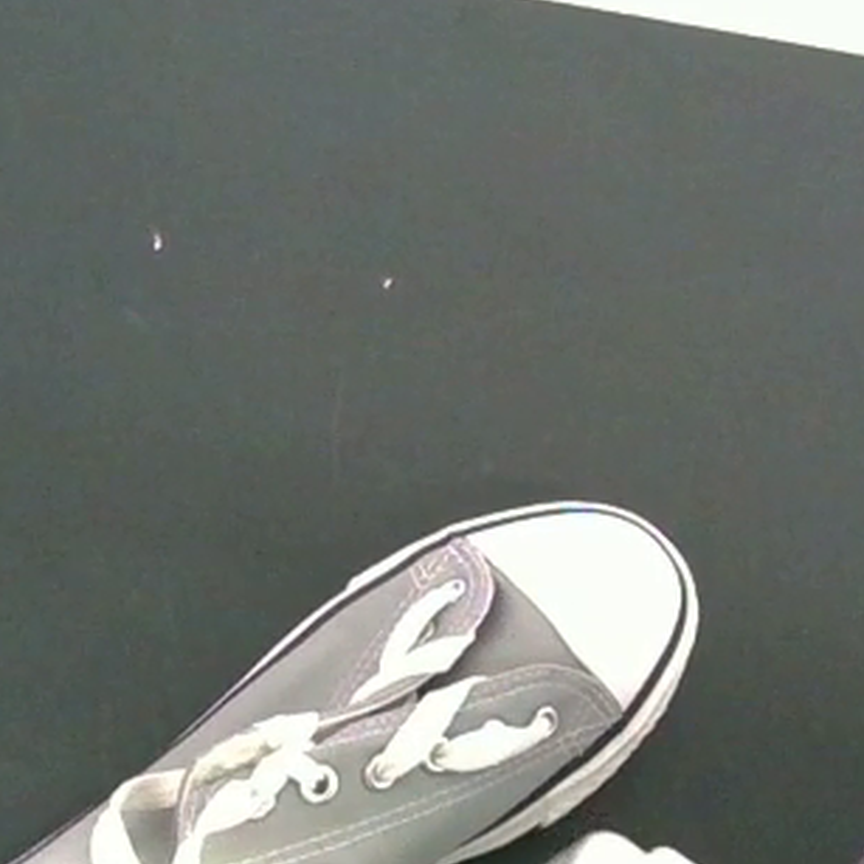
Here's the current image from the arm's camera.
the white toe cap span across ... 5.5 centimeters
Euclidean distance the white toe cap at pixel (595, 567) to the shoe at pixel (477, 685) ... 6.0 centimeters
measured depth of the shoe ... 28.8 centimeters
